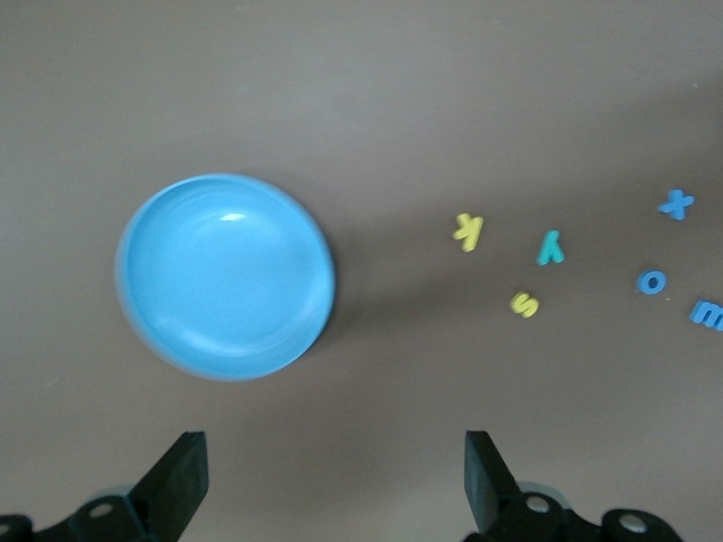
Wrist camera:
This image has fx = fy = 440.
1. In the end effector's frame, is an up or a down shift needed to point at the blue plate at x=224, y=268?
Up
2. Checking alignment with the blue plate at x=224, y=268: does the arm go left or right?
Left
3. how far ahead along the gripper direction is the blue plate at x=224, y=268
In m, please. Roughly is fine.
0.26 m
